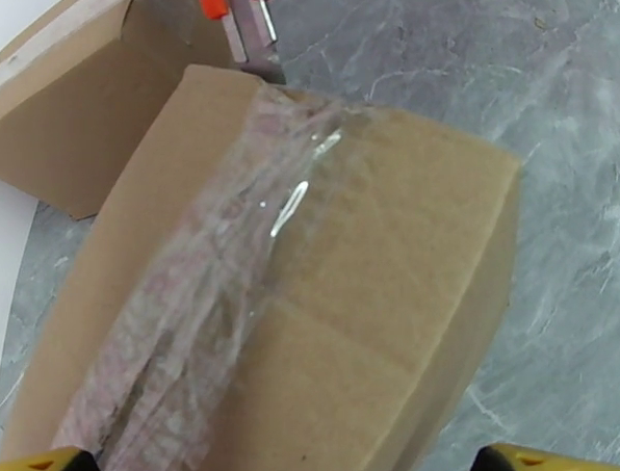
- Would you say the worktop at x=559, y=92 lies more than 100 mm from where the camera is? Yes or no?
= yes
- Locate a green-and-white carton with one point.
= no green-and-white carton visible
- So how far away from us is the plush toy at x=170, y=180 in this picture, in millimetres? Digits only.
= no plush toy visible
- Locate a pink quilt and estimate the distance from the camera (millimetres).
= not in this picture
